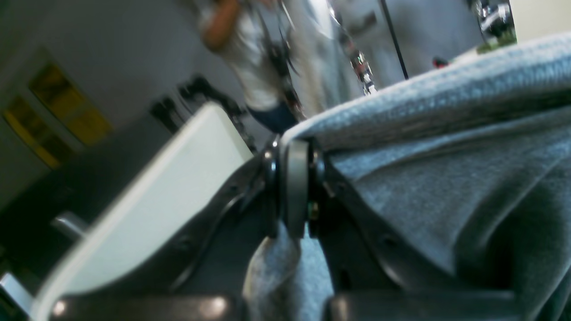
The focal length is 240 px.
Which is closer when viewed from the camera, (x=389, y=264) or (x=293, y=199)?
(x=389, y=264)

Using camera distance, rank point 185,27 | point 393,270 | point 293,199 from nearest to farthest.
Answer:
point 393,270, point 293,199, point 185,27

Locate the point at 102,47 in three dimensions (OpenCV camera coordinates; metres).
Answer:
(-2.117, -1.306, 2.703)

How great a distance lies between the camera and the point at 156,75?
9.035ft

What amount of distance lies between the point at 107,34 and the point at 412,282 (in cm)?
360.4

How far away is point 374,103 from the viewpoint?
0.104m

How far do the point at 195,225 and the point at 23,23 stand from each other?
13.795ft

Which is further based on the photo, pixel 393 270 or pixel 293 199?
pixel 293 199

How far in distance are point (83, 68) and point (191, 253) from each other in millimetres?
3847

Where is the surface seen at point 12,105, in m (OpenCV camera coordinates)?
(-3.620, -0.745, 3.071)

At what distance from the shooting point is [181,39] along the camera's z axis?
8.479 ft

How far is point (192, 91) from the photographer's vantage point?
200.5cm

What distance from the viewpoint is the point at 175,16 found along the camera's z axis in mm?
2503

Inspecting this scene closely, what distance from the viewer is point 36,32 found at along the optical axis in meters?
2.664

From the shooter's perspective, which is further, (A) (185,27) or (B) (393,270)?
(A) (185,27)

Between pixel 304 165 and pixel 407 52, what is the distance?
257.8 centimetres

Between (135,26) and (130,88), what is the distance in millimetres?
678

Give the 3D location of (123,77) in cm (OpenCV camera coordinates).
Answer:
(-195.4, -99.8, 281.4)

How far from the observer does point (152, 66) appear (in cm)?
272.0

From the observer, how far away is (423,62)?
222.2 centimetres

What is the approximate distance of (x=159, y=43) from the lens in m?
2.622

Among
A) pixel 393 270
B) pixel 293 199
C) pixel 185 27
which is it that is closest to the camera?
pixel 393 270
